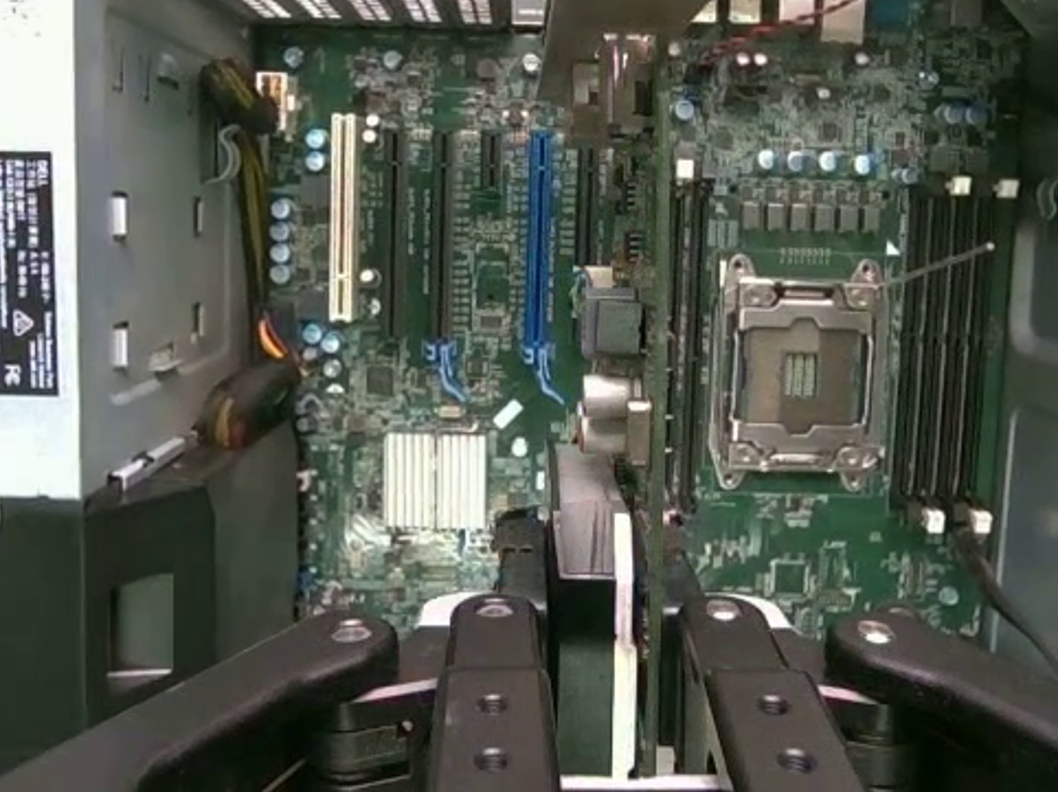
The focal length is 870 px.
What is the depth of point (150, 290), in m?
0.275
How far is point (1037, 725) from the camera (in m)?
0.084
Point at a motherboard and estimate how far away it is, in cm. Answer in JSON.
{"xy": [769, 259], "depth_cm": 37.3}
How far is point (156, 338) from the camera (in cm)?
27.9
